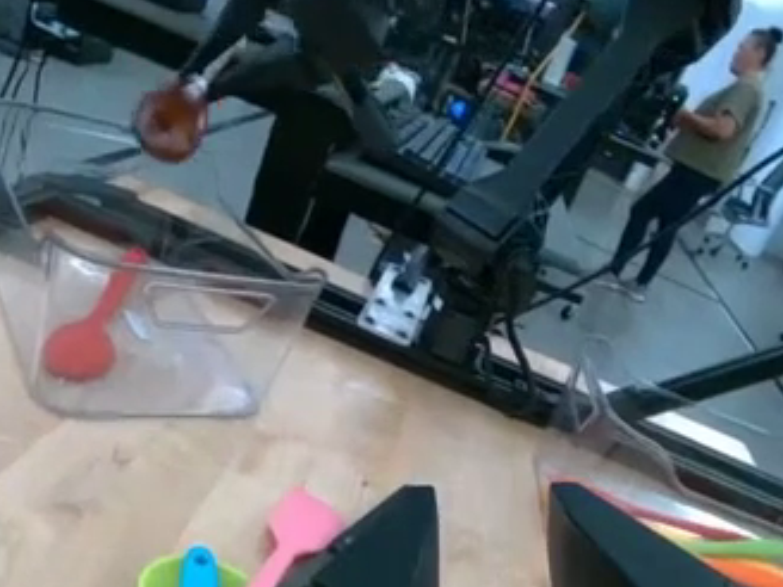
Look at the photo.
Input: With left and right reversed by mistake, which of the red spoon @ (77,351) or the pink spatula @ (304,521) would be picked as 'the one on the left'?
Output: the pink spatula
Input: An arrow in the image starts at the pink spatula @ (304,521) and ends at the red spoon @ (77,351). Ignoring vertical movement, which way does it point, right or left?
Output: left
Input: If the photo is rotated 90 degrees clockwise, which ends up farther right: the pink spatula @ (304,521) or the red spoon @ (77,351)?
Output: the red spoon
